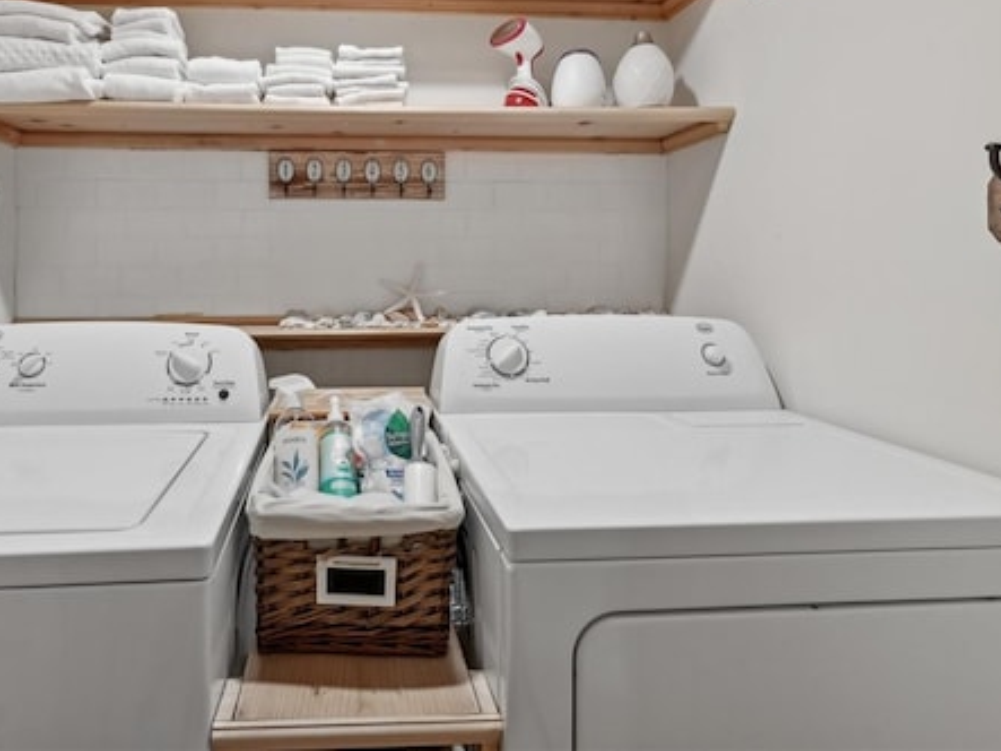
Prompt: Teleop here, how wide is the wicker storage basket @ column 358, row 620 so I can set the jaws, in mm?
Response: 267 millimeters.

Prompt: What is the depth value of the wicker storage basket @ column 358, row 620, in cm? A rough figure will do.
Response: 111 centimeters.

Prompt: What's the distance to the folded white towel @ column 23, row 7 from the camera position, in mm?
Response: 1589 millimeters.

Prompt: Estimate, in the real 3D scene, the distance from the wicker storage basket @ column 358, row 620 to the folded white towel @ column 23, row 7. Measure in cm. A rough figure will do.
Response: 126 centimeters.

